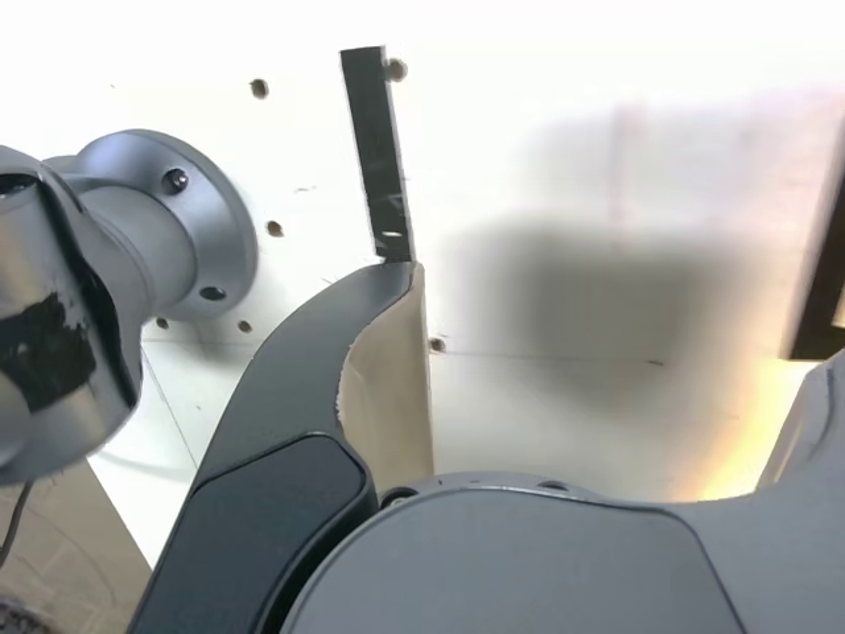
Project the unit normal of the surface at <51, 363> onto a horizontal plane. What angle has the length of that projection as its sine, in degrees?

80

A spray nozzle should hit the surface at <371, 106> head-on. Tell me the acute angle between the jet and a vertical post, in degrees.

1

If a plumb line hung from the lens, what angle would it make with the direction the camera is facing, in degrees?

34

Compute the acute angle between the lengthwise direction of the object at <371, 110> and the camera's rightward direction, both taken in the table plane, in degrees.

82

